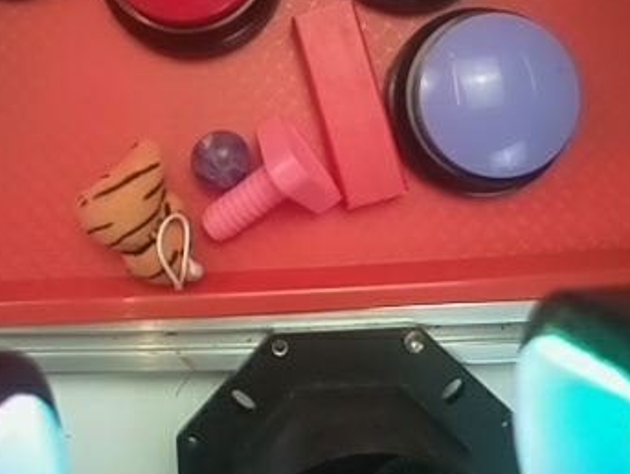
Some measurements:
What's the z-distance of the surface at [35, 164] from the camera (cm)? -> 28.0
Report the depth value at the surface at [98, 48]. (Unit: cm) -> 27.5
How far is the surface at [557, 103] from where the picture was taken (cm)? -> 25.4
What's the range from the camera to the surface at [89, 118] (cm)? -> 27.8
